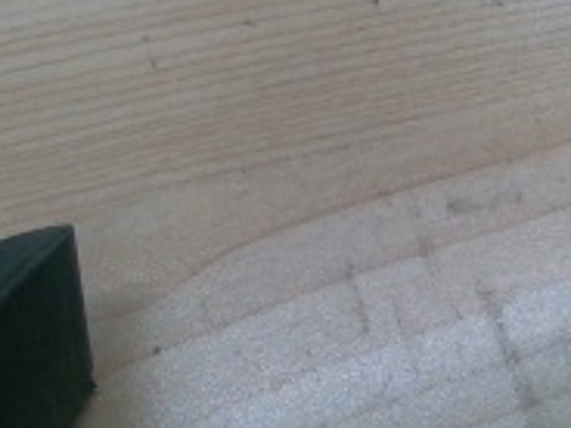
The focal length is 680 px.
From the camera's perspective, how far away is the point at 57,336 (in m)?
0.08

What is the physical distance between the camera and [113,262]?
107 millimetres

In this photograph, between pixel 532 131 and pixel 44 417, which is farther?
pixel 532 131

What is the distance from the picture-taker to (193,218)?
0.11m

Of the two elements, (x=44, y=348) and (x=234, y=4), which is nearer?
(x=44, y=348)

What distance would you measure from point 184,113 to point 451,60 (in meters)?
0.05

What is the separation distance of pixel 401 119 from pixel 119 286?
0.176ft

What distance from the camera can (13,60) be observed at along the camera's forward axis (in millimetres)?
127

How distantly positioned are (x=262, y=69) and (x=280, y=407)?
0.195 feet

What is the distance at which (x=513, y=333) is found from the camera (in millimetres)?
97

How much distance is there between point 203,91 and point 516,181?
0.185ft

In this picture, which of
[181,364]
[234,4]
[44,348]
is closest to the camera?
[44,348]

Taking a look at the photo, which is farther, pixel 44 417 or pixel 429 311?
pixel 429 311

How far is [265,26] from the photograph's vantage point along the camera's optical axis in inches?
4.96

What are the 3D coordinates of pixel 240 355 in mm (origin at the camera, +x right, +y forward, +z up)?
(-6, 99, -21)

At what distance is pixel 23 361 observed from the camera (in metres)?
0.07

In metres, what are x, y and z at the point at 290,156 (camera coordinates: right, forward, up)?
(0.001, 0.113, 0.010)

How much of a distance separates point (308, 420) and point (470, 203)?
4.2 cm

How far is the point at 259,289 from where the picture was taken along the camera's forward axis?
103 mm

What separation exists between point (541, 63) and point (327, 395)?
7.0 cm

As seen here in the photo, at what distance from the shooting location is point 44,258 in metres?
0.08

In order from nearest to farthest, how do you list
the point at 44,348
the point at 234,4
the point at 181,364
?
the point at 44,348, the point at 181,364, the point at 234,4

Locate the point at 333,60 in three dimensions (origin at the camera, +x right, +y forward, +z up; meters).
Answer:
(0.009, 0.121, 0.028)
